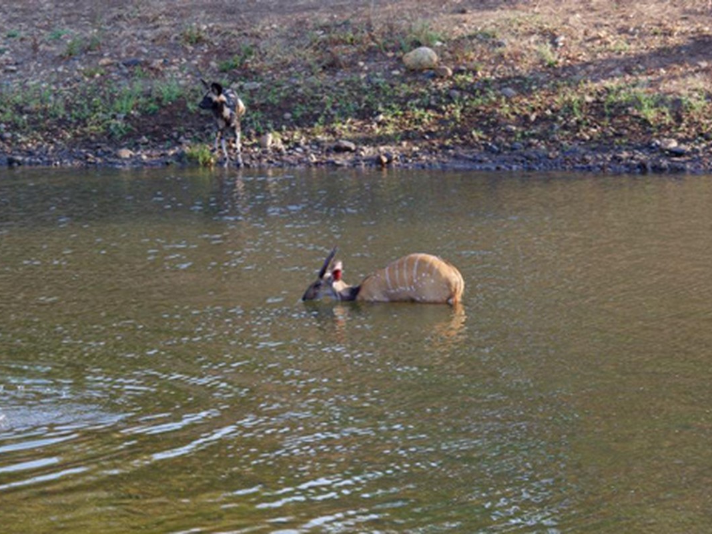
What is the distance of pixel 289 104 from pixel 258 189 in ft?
18.2

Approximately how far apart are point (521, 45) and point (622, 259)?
43.9 feet

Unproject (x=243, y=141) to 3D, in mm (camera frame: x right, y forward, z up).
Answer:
(-2208, 26938, 2463)

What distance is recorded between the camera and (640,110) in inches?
1024

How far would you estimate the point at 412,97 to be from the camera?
27511mm

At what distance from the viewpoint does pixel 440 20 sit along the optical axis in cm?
3049

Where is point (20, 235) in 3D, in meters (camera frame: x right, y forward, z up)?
(-4.61, 18.79, 0.44)

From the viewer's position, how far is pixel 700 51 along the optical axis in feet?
92.2

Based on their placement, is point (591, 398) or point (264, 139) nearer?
point (591, 398)

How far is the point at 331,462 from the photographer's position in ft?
30.9

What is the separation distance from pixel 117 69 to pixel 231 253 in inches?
536

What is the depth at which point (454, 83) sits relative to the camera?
27.7 metres

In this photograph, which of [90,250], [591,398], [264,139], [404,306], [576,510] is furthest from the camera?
[264,139]

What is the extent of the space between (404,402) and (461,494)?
82.4 inches

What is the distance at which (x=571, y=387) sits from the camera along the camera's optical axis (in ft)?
36.6

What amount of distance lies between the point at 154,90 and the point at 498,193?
980cm

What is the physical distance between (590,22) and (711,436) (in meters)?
21.2

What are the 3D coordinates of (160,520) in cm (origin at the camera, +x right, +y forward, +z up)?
(-120, 840, -155)

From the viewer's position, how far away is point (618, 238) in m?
17.7

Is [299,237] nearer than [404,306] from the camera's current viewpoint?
No

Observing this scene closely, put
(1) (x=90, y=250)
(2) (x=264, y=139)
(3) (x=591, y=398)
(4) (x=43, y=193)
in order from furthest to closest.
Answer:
(2) (x=264, y=139) > (4) (x=43, y=193) > (1) (x=90, y=250) > (3) (x=591, y=398)

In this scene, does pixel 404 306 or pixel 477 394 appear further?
pixel 404 306

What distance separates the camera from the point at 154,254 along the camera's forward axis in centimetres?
1726
